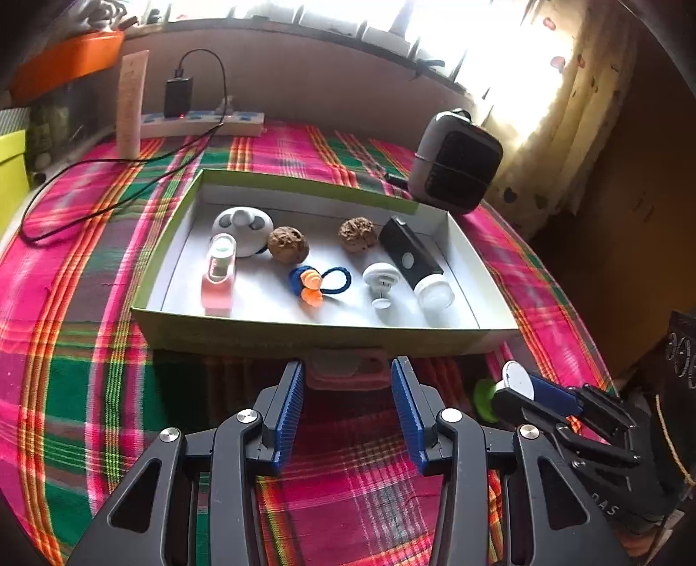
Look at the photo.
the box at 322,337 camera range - 12.6 centimetres
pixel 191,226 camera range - 17.7 centimetres
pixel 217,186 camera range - 19.5 centimetres
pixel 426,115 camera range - 54.4 centimetres
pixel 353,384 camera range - 12.7 centimetres
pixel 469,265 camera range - 22.6 centimetres
